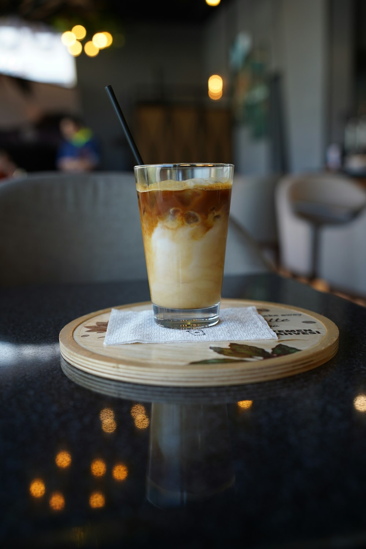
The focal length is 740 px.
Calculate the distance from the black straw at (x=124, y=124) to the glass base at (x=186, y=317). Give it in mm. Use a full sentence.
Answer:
The distance of the black straw at (x=124, y=124) from the glass base at (x=186, y=317) is about 215 millimetres.
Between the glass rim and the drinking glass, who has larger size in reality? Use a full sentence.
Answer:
Taking the glass rim and the drinking glass at their real sizes, the bigger is the drinking glass.
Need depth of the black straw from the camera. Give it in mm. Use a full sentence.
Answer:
In this image, the depth of the black straw is roughly 752 millimetres.
